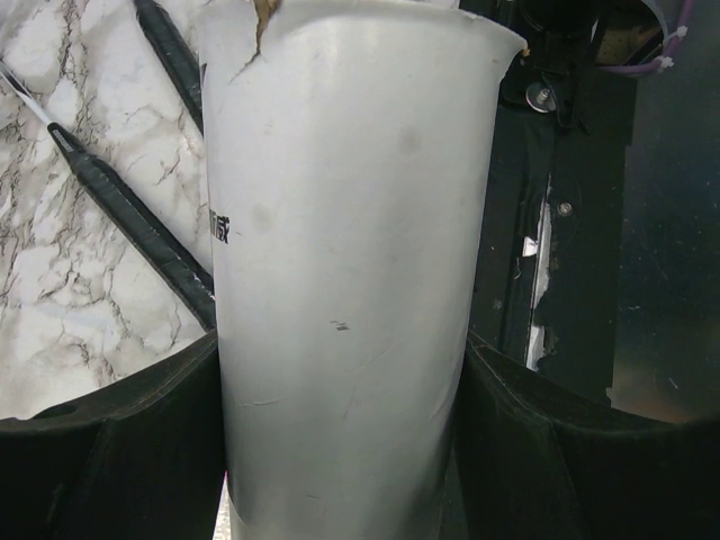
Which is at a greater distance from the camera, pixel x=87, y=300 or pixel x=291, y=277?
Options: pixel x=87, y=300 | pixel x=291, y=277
pixel x=87, y=300
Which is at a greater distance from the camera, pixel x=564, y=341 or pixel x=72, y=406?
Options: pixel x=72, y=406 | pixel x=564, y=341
pixel x=564, y=341
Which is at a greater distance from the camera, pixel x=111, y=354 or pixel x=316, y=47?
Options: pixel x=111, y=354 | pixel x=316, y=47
pixel x=111, y=354
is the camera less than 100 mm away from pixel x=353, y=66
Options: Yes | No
Yes
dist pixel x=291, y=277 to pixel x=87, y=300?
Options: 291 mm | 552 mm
291 mm
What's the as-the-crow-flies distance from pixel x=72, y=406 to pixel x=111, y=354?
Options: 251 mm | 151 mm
251 mm
